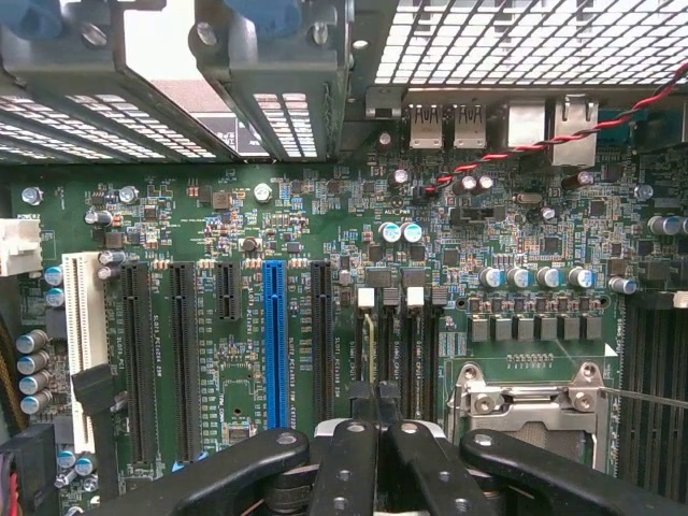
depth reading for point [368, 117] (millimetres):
161
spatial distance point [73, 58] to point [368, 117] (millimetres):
104
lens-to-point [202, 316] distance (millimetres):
190
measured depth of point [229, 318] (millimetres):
182
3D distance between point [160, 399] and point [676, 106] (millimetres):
251
